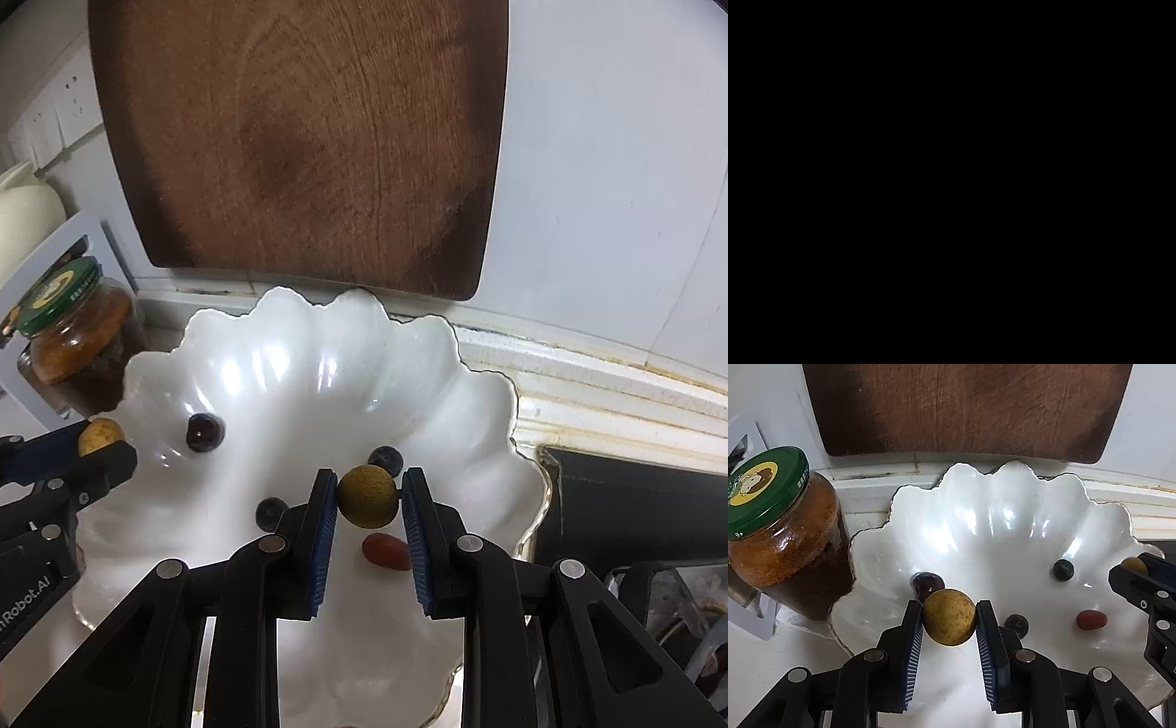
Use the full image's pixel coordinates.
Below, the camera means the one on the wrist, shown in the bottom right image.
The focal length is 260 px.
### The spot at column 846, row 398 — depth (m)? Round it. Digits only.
0.17

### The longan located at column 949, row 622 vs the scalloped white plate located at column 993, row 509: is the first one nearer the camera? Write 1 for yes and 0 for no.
1

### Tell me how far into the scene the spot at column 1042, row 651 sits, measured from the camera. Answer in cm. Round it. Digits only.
20

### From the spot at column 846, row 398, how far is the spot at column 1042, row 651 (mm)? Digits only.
268

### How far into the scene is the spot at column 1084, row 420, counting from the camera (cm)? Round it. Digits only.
18

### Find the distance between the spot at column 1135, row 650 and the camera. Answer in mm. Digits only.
172

